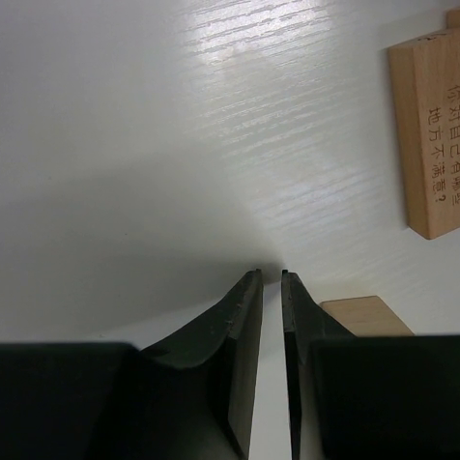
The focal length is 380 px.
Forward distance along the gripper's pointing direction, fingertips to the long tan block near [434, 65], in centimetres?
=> 3.9 centimetres
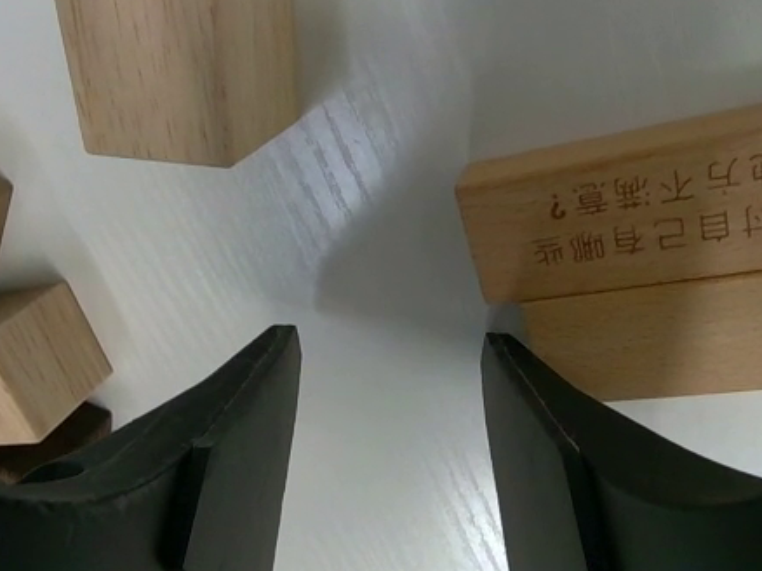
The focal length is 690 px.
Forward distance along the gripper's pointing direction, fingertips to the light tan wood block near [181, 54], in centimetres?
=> 1.3 centimetres
